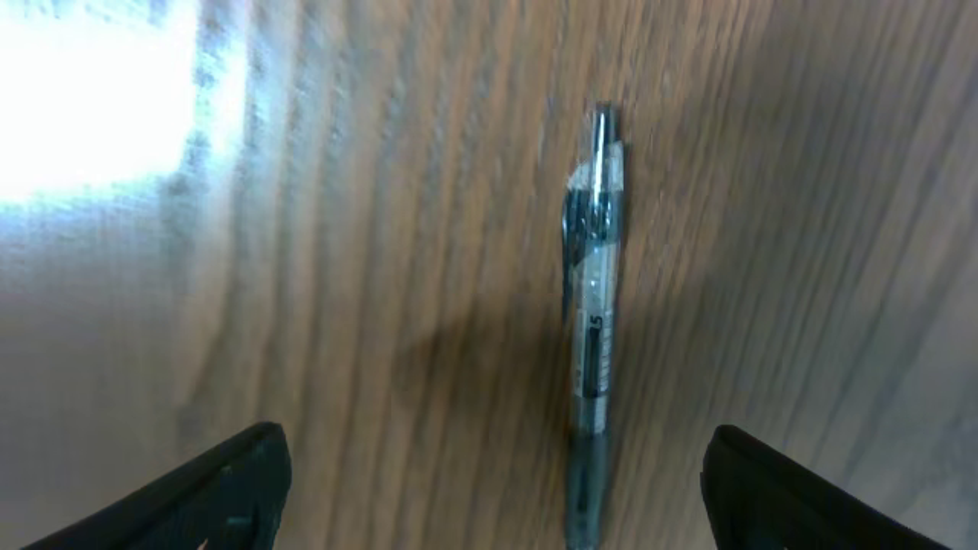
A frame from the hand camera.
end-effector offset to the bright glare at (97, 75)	Left: 3 inches; up: 3 inches; forward: 2 inches.
